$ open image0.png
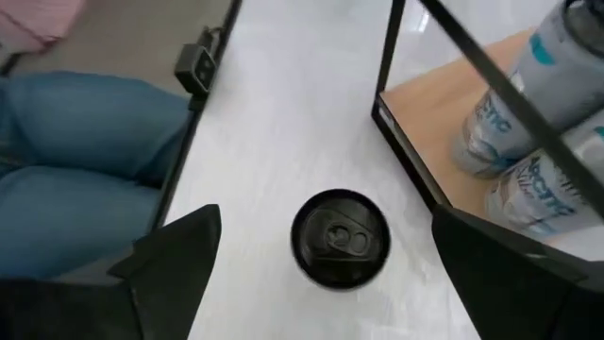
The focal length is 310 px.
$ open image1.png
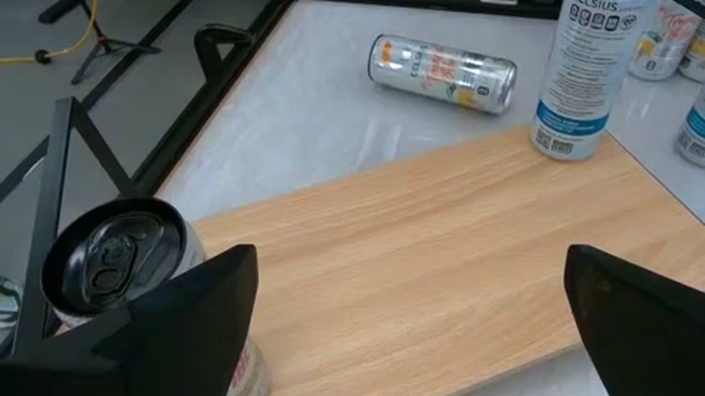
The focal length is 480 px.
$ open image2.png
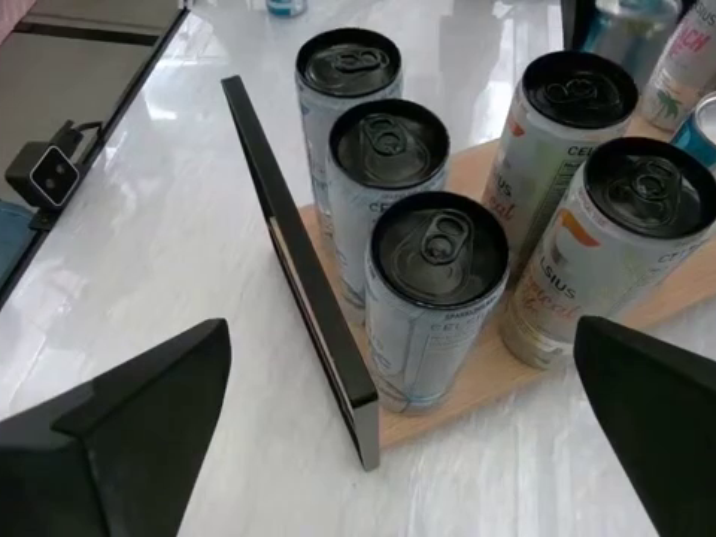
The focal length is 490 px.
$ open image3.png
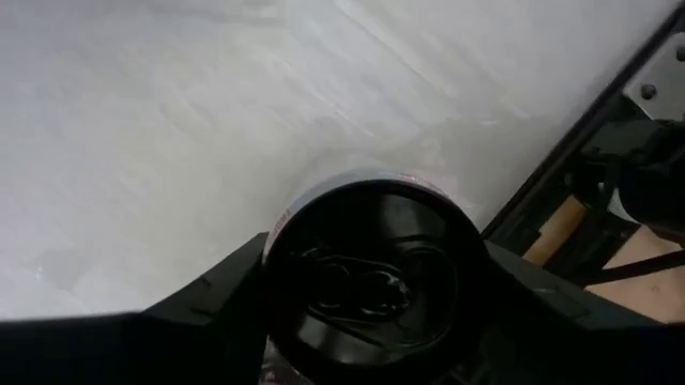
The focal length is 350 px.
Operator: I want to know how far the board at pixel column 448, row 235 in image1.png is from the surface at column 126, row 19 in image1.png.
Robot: 106.0 inches
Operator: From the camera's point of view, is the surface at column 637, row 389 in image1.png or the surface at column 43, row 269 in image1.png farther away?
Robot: the surface at column 43, row 269 in image1.png
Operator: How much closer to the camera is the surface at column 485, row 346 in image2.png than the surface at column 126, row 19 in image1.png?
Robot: 86.7 inches
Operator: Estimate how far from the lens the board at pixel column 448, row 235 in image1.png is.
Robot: 14.6 inches
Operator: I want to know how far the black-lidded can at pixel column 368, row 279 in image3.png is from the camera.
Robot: 3.3 inches
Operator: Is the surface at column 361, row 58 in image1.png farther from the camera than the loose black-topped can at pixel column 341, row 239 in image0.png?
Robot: yes
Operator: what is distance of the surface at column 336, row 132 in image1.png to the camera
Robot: 20.7 inches
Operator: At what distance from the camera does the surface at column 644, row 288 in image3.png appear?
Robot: 9.8 inches
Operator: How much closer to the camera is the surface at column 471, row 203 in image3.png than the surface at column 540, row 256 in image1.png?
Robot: 4.3 inches
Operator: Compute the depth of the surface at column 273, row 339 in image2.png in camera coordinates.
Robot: 15.2 inches
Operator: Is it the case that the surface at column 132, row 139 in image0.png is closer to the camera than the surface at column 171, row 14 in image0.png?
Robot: yes
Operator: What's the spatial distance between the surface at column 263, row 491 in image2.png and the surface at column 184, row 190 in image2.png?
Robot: 11.4 inches
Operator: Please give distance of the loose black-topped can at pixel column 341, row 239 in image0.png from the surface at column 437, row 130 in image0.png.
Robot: 7.6 inches
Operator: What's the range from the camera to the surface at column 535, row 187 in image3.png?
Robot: 9.3 inches
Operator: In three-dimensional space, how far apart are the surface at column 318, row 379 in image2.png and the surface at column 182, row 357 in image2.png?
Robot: 11.6 inches
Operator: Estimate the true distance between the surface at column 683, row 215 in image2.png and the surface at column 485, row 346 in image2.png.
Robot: 6.2 inches
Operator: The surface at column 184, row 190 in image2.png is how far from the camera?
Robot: 18.6 inches
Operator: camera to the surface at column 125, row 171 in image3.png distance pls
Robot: 9.0 inches
